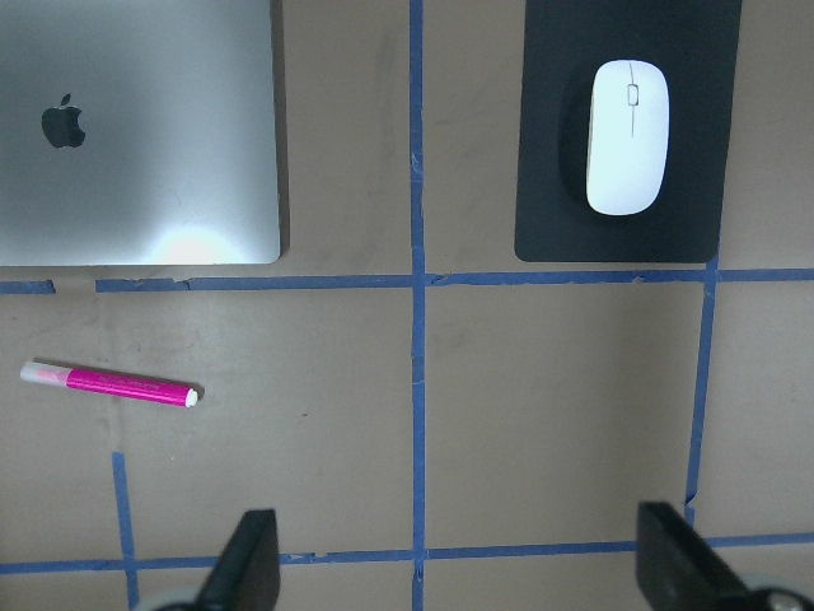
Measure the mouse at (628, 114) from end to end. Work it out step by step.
True size ≈ 11.1 cm
Edges: (623, 214), (632, 59)
Size in pixels = √((632 − 623)² + (214 − 59)²) = 155 px
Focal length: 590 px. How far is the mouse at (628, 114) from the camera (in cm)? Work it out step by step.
Distance from the camera = focal length × true size / size in pixels = 590 × 11.1 / 155 = 42.3 cm
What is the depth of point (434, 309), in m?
0.47
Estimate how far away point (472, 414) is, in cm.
48.5
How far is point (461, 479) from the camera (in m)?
0.50
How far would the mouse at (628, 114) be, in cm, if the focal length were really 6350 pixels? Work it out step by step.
Distance from the camera = focal length × true size / size in pixels = 6350 × 11.1 / 155 = 454.7 cm
